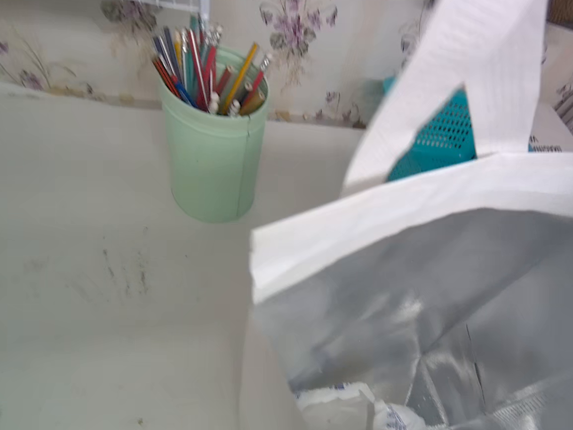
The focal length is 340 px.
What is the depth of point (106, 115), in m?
0.455
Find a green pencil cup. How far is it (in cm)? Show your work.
Position in the image: (214, 144)
Endpoints: (169, 151), (261, 150)
Apparent size = √((261 - 169)² + (151 - 150)²) = 92 px
True size ≈ 9.6 cm
Depth = focal length · true size / apparent size = 340 · 9.6 / 92 = 35.5 cm
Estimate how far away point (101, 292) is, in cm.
35.2
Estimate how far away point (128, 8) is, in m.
0.423
